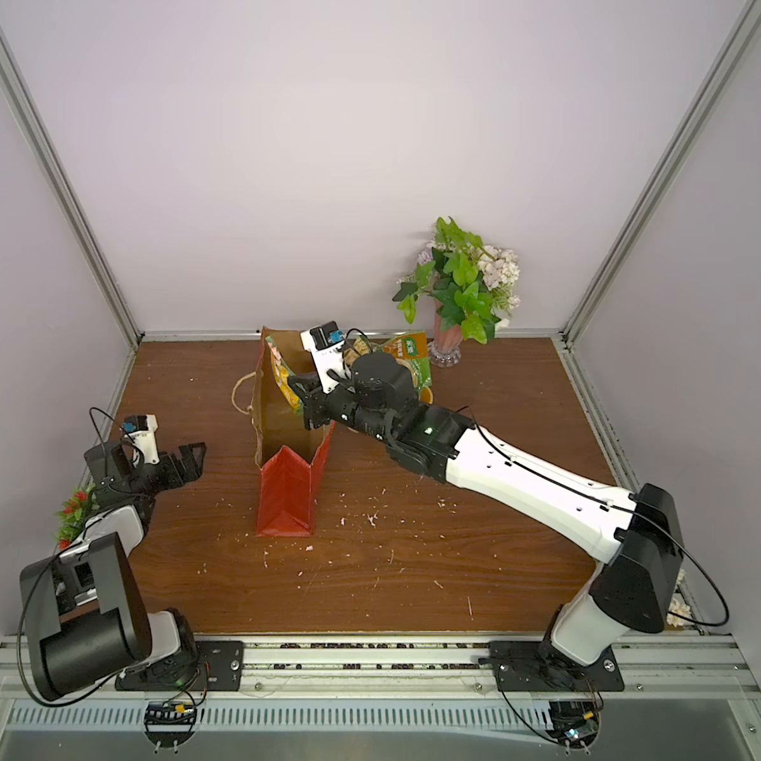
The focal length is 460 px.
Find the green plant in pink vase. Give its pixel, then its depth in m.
(469, 281), 0.903 m
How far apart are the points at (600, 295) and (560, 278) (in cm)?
10.4
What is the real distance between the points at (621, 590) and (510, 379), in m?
0.75
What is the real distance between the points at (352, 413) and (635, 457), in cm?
80.7
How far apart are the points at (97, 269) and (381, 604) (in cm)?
94.4
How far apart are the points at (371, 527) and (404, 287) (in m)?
0.51
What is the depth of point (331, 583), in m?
0.84
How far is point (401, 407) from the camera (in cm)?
54.9
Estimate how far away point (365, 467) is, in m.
0.99
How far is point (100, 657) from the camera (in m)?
0.43
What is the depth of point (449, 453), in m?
0.52
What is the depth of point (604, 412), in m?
1.13
